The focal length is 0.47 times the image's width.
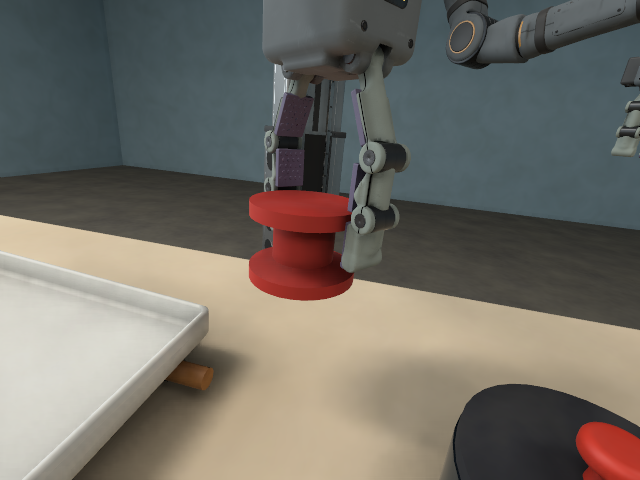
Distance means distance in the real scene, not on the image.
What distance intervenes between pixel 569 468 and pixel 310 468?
0.432 feet

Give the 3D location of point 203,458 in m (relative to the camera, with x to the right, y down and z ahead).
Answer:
(-0.071, 0.132, 0.190)

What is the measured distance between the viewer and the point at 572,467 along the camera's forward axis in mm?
132

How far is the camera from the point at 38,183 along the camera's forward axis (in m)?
4.04

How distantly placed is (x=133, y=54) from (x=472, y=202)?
6063 mm

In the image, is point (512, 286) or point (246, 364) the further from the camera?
point (512, 286)

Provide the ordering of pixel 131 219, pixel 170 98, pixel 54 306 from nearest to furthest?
1. pixel 54 306
2. pixel 131 219
3. pixel 170 98

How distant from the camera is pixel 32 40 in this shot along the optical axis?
4303 mm

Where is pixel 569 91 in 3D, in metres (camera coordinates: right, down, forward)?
(3.233, -1.924, 4.077)

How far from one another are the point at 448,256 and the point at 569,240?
1888 mm

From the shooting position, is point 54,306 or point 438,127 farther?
point 438,127

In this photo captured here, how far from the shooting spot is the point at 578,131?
4182mm

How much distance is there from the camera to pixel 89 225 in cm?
272.9

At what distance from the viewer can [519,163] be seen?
445.7cm

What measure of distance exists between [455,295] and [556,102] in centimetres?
375.4

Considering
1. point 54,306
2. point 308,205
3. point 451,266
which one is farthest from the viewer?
point 451,266

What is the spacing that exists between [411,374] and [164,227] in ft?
9.76

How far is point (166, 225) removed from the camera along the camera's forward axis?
2896 millimetres

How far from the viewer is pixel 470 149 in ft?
14.93

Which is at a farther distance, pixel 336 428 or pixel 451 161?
pixel 451 161

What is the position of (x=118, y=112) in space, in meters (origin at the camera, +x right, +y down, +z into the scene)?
(-3.665, -2.319, 5.722)

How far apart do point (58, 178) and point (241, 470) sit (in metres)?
5.67

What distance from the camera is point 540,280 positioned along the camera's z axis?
7.873 ft
